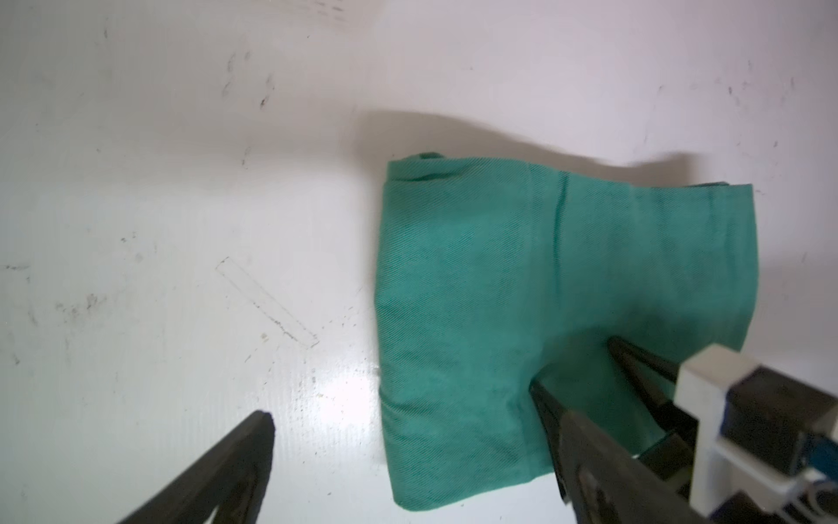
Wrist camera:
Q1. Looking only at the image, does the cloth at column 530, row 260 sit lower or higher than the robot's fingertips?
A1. higher

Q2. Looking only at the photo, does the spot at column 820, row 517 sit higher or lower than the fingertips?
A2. lower

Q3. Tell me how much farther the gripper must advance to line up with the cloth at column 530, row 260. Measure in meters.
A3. 0.140

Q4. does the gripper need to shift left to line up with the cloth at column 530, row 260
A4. nope

